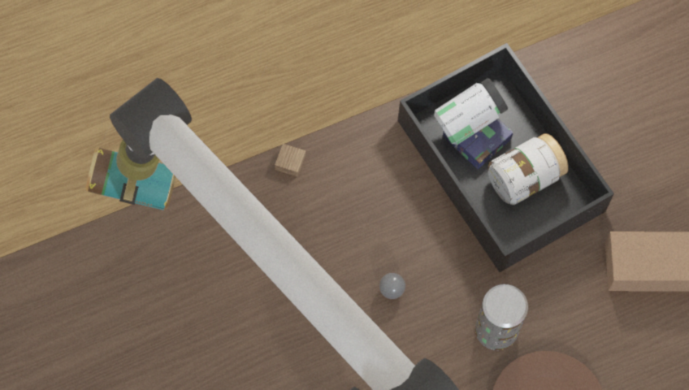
[INFO] depth of the point at (629, 284): 2.46m
[INFO] depth of the can @ (114, 179): 2.32m
[INFO] depth of the point at (549, 95): 2.61m
[INFO] depth of the jar @ (527, 169): 2.48m
